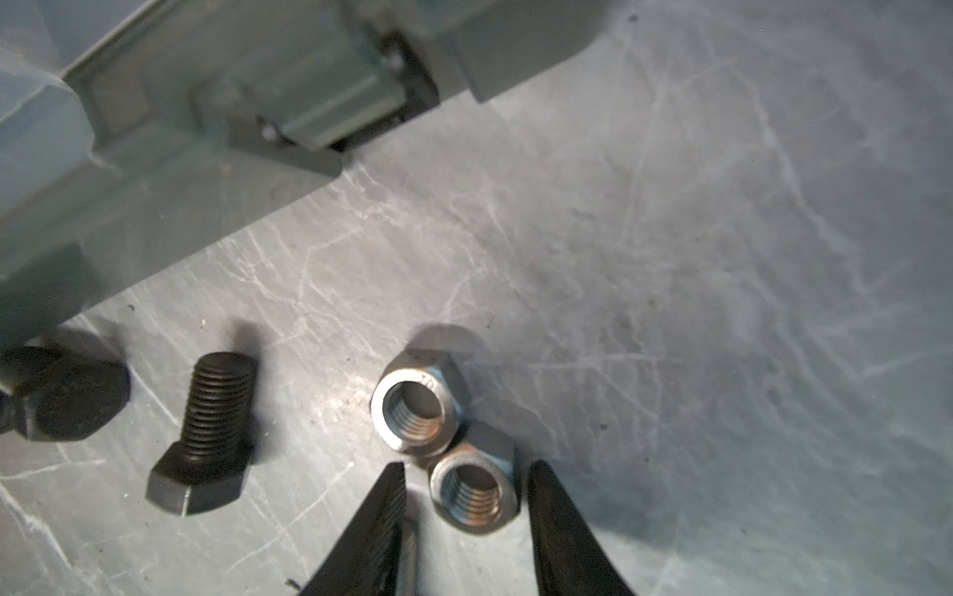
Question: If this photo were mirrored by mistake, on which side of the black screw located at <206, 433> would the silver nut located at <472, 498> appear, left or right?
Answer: Left

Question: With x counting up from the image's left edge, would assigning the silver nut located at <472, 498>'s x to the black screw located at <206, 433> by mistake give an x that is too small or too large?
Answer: Too large

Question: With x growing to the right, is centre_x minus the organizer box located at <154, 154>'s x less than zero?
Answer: No

